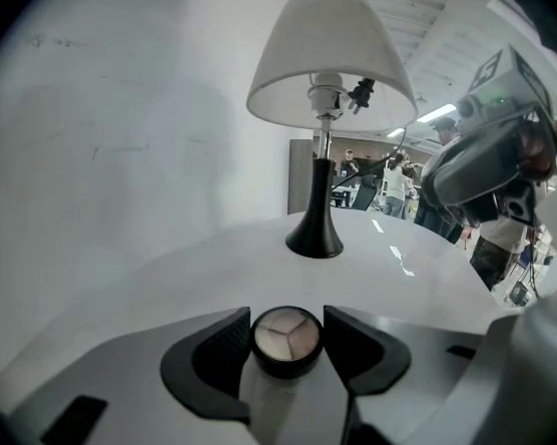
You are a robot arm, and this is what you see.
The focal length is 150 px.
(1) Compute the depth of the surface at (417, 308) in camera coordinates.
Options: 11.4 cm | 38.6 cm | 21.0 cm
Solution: 11.4 cm
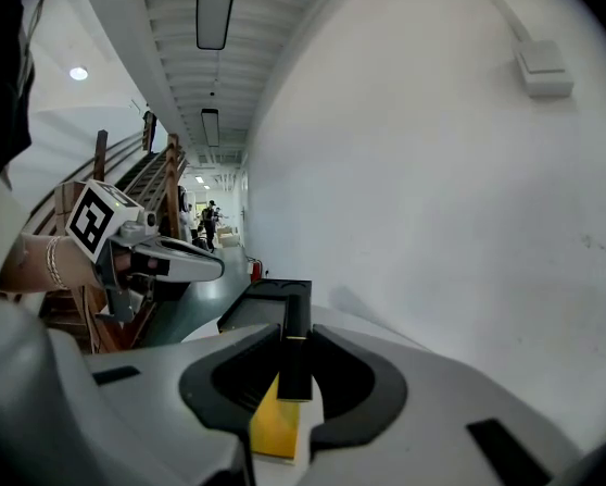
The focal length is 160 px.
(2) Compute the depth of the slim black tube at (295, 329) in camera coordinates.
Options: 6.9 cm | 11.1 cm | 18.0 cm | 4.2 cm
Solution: 11.1 cm
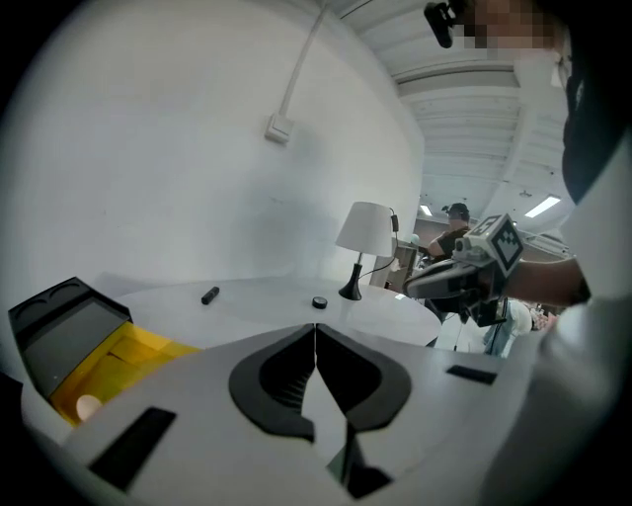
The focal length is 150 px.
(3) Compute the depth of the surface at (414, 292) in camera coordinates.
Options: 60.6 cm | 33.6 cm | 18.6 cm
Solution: 18.6 cm
